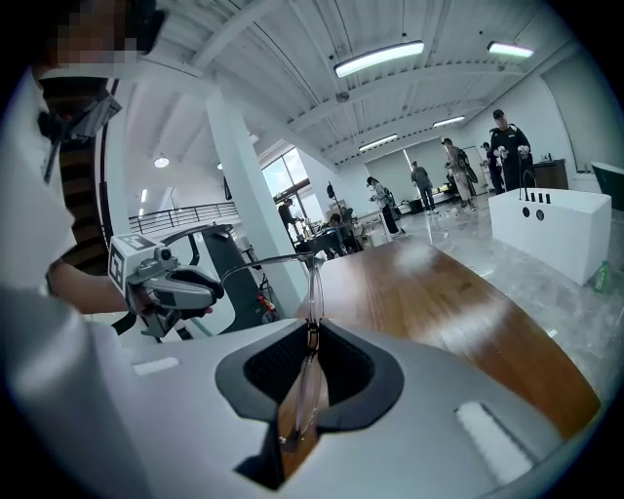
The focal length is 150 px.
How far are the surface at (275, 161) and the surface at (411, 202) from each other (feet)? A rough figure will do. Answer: around 19 feet
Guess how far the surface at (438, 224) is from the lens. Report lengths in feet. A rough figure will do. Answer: around 9 feet
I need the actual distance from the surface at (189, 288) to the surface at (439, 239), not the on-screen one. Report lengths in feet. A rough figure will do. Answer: around 10 feet
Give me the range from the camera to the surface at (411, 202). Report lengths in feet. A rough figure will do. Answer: around 15 feet
